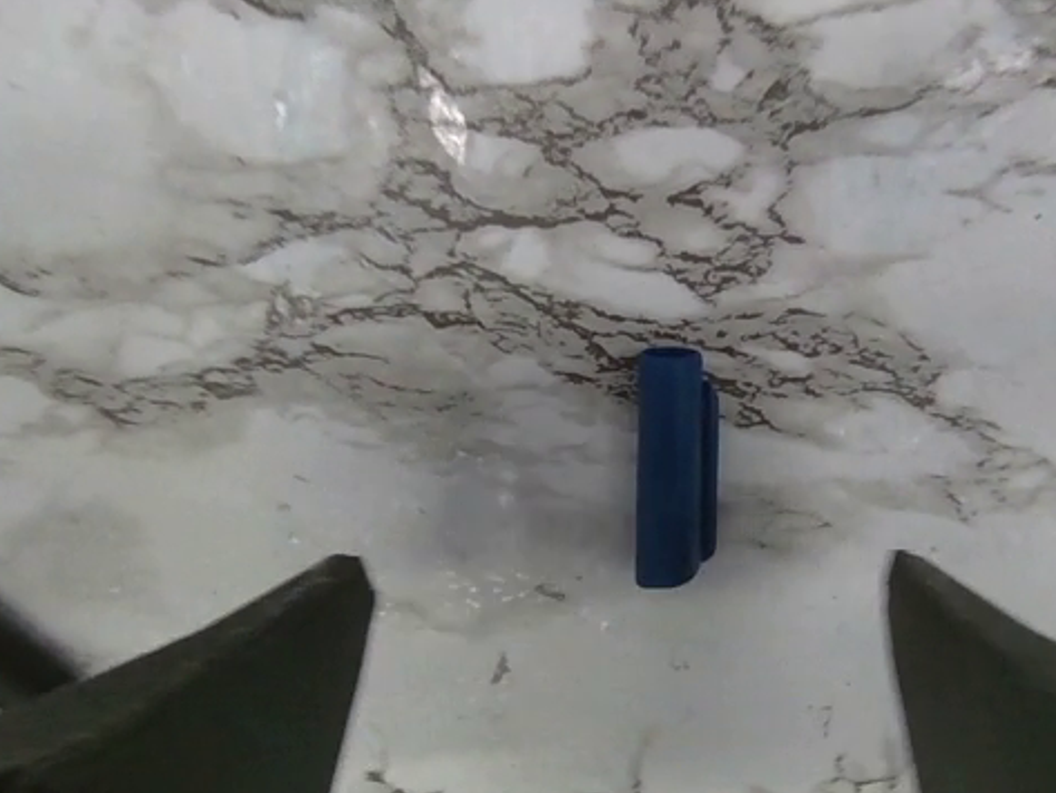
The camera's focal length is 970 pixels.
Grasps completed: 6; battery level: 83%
1. From where this photo was taken, how far away is the blue marker cap near (677, 465), in millimetres? Just the number.
166
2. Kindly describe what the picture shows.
A blue cap with a clip lies on a white and grey marbled surface with brown veins, with two dark gripper fingers visible at the lower edges.
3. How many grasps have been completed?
A total of 6 grasps have been completed.
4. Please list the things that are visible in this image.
Blue cap, marbled surface, two dark gripper fingers
5. how wide would u say the blue marker cap near (677, 465) is
Use millimetres. Just the number.
15
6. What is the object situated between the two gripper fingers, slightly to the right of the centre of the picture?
A blue pen or marker cap
